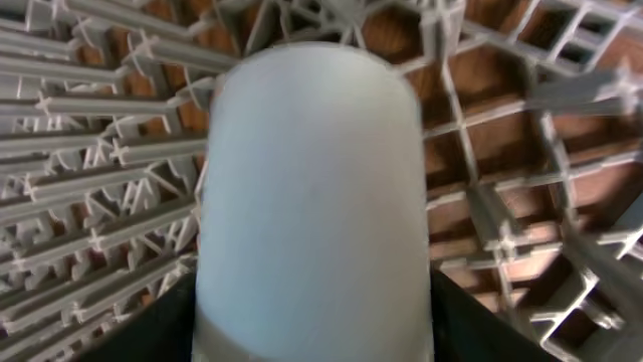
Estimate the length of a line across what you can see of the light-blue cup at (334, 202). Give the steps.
Actual span ≈ 6.3 cm
Endpoints: (202, 202), (424, 202)
Span in the image = 424 − 202 = 222 px
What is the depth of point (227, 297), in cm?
7.4
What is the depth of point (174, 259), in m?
0.253
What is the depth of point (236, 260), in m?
0.075
